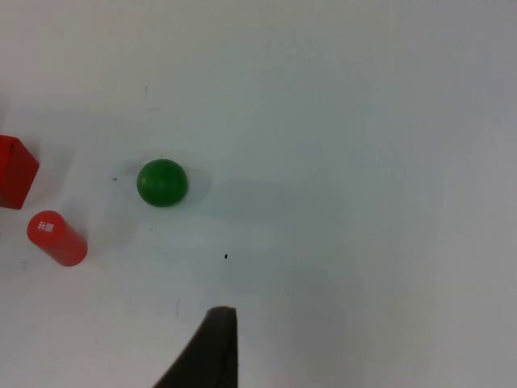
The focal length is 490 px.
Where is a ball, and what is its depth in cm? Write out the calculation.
Pixel: (162, 182)
Edge pixels: (136, 183), (188, 183)
Apparent size = 188 - 136 = 52 px
Actual size ~ 4.5 cm
Distance from the camera = focal length * actual size / apparent size = 490 * 4.5 / 52 = 42.4 cm
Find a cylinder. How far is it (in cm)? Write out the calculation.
Pixel: (56, 238)
Edge pixels: (45, 251), (70, 226)
Apparent size = sqrt((70 - 45)**2 + (251 - 226)**2) = 35 px
Actual size ~ 2.7 cm
Distance from the camera = focal length * actual size / apparent size = 490 * 2.7 / 35 = 37.8 cm
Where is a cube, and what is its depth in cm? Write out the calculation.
Pixel: (16, 171)
Edge pixels: (19, 140), (19, 208)
Apparent size = 208 - 140 = 68 px
Actual size ~ 6.4 cm
Distance from the camera = focal length * actual size / apparent size = 490 * 6.4 / 68 = 46.1 cm
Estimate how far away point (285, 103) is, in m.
0.513
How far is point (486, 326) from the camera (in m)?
0.417
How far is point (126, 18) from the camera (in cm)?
56.2
